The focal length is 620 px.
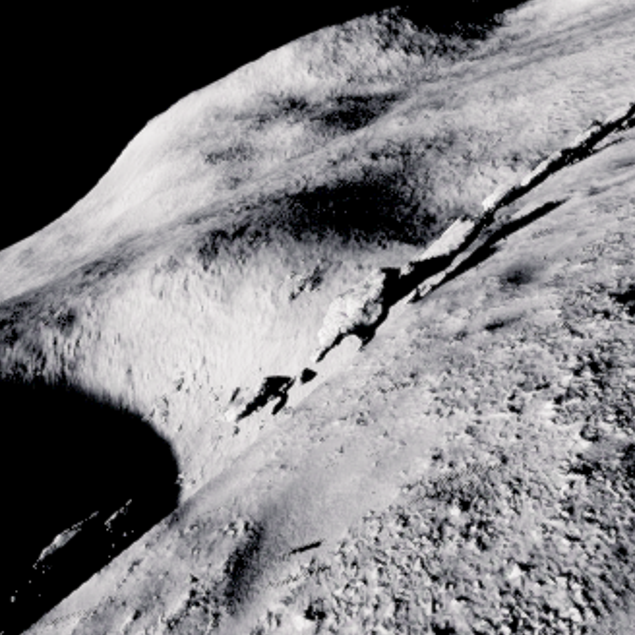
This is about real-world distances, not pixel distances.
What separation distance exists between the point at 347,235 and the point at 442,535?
68063 mm

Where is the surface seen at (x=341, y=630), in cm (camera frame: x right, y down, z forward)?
(11, 130, 250)

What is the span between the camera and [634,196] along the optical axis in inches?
268

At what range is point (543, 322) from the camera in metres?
4.61

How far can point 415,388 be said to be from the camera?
4793 millimetres

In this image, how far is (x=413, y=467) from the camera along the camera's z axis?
3.52 meters

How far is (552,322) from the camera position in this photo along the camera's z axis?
14.7 ft

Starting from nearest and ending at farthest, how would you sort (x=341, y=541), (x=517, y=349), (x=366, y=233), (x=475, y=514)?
1. (x=475, y=514)
2. (x=341, y=541)
3. (x=517, y=349)
4. (x=366, y=233)

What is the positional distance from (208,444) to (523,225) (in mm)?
50693

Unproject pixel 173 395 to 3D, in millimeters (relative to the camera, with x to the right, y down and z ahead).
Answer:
(-14410, 8210, 65226)

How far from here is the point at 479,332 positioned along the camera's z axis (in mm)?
5254

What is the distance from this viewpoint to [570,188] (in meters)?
9.54

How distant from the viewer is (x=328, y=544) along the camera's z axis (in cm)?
323

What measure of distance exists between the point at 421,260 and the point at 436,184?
2871 inches

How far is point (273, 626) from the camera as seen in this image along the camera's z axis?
111 inches

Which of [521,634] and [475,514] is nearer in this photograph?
[521,634]

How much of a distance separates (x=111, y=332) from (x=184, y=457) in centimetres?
2381

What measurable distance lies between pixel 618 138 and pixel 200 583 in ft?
42.1

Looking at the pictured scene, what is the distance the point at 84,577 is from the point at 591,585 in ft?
176

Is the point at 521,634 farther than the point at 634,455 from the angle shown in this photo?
No

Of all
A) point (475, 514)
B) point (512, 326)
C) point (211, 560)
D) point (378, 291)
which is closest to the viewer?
point (475, 514)

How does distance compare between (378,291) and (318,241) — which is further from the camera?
(318,241)

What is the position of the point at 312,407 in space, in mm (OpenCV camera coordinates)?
(-22, 863, 5861)
